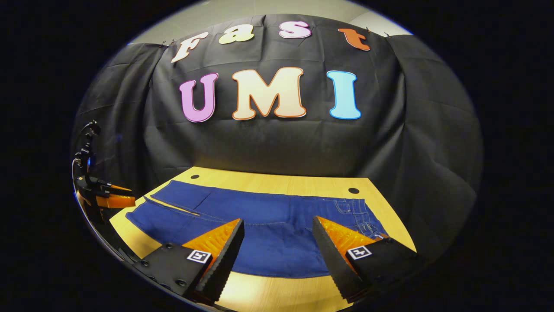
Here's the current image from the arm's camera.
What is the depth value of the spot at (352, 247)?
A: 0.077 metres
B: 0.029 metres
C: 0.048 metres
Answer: A
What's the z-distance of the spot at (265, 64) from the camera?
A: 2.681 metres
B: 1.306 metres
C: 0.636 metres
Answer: C
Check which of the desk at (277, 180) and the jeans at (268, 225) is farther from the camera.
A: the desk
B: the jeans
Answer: A
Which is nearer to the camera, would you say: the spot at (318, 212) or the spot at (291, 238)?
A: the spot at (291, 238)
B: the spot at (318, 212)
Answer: A
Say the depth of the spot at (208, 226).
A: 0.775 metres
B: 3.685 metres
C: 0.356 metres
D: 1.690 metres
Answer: C
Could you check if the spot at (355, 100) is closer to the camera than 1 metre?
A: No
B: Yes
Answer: B
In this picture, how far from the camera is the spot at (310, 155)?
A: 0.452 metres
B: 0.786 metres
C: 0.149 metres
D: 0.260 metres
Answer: B
